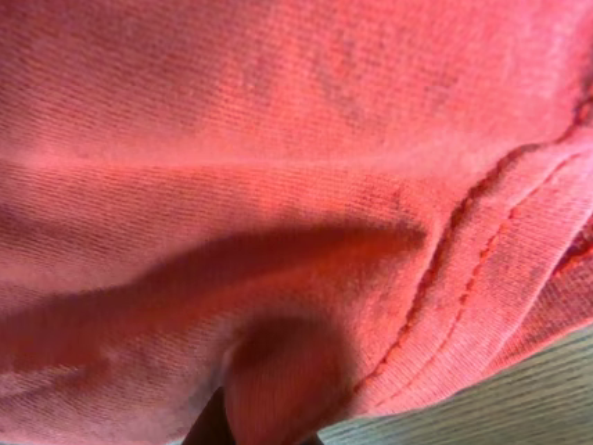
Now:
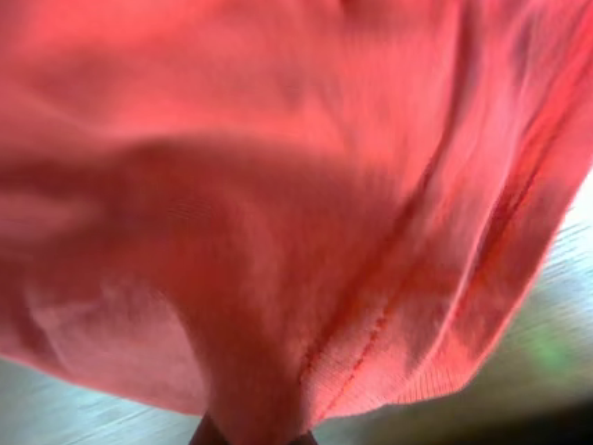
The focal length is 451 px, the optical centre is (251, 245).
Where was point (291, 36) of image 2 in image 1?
out of view
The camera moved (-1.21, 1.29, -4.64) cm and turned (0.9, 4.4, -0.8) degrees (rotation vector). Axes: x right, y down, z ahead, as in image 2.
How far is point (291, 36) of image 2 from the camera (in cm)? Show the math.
Match in image 1: out of view, so can't triangulate
Estimated depth ~ 10.3 cm
